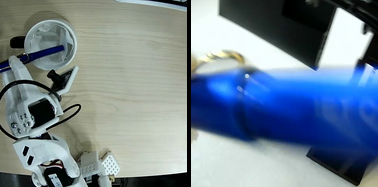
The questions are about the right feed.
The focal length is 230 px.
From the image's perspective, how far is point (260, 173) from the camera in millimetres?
326

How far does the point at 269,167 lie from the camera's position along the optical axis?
0.336m

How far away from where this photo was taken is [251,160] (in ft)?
1.108

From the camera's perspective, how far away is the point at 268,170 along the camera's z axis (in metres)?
0.333
